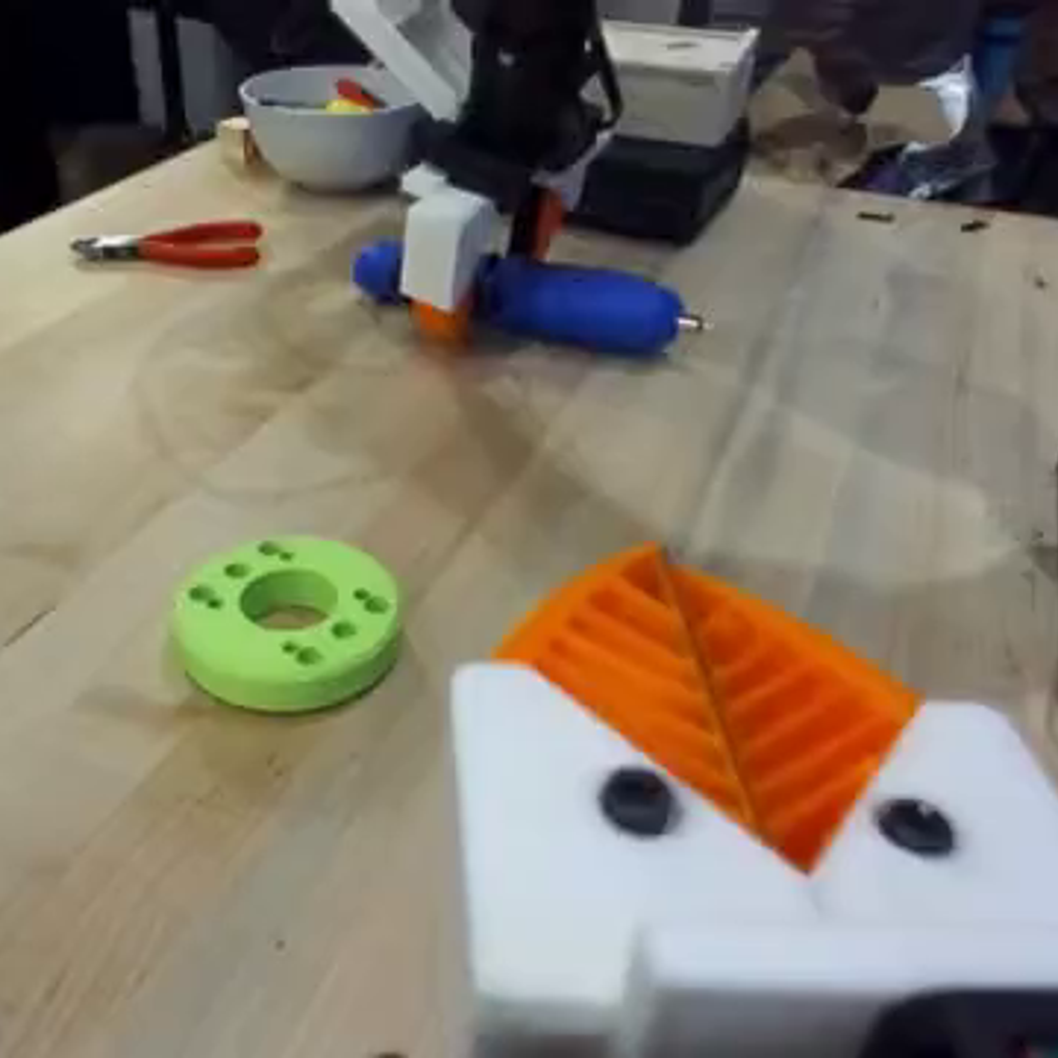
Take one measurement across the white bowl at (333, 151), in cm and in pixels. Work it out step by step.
True size ~ 12.6 cm
Edge pixels: (251, 127), (412, 127)
Size in pixels = 412 - 251 = 161 px
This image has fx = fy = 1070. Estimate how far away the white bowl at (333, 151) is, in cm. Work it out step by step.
Depth = focal length * true size / size in pixels = 1070 * 12.6 / 161 = 83.7 cm
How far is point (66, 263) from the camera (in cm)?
74.7
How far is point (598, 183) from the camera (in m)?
0.780
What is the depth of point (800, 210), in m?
0.853
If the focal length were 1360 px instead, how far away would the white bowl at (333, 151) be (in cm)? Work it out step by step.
Depth = focal length * true size / size in pixels = 1360 * 12.6 / 161 = 106.4 cm
